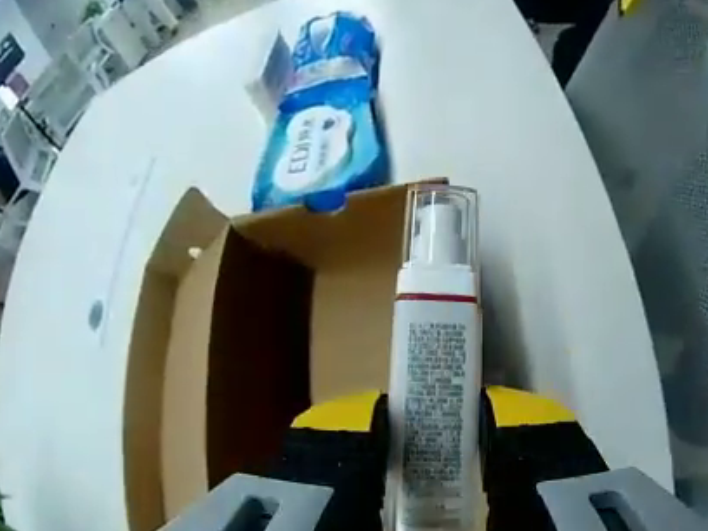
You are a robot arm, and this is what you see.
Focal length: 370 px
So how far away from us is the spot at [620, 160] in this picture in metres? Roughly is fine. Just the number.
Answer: 0.25
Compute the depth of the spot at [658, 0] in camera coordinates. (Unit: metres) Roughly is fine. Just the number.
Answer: 0.16
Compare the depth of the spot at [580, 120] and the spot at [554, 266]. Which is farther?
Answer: spot at [580, 120]
